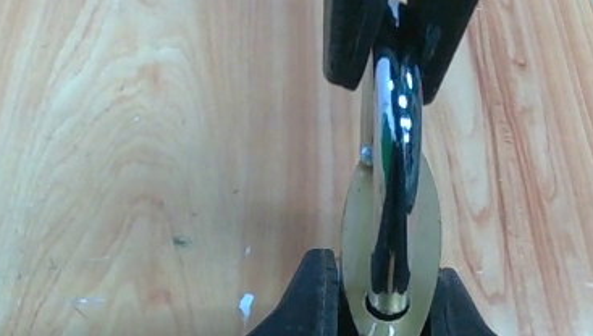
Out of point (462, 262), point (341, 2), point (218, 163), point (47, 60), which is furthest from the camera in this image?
point (47, 60)

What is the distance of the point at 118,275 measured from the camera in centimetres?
18.4

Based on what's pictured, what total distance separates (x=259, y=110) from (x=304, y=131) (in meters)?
0.02

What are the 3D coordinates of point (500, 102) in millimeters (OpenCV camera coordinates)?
(63, -20, 211)

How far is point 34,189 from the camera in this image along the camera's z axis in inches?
7.93

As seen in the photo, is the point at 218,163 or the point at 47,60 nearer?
the point at 218,163

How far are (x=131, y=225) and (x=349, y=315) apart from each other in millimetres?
99

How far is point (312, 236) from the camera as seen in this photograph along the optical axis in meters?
0.19

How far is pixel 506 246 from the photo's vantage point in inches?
7.16

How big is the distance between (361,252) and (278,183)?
91 millimetres

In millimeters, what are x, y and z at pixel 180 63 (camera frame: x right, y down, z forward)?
(-35, -32, 227)

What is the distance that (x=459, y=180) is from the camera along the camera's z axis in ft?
0.64

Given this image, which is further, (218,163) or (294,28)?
(294,28)

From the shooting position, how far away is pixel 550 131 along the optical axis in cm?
20.4

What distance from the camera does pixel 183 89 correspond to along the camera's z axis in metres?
0.22

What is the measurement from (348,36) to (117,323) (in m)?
0.11

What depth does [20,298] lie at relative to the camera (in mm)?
182

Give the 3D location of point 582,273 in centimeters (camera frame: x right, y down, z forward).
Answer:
(7.6, 2.8, 17.6)

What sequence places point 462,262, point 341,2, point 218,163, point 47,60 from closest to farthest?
point 341,2 → point 462,262 → point 218,163 → point 47,60

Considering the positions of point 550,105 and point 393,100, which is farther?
point 550,105

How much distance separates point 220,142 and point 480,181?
2.98 inches

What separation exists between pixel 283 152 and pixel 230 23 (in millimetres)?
56

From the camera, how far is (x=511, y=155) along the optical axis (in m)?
0.20
